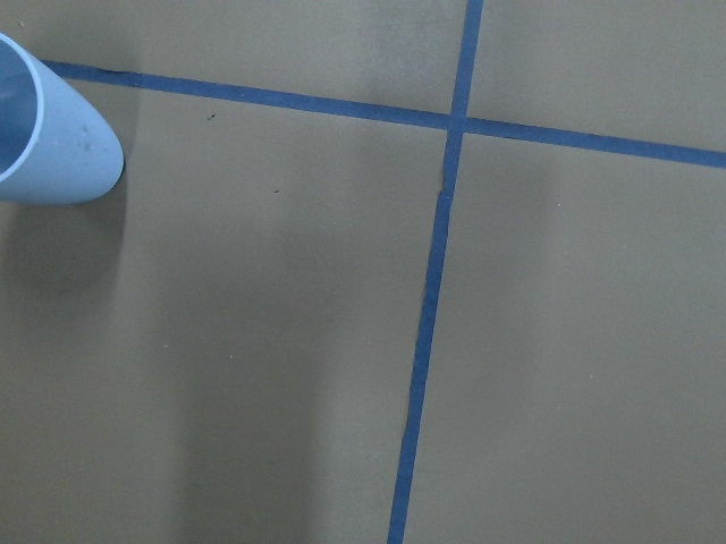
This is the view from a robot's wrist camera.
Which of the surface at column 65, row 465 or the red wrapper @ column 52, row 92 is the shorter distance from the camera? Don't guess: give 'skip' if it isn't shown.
skip
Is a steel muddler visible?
No
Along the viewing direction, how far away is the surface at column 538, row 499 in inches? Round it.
13
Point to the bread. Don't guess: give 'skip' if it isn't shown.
skip
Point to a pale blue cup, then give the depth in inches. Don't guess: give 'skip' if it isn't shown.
column 61, row 154, 10 in
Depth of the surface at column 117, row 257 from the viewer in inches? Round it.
14
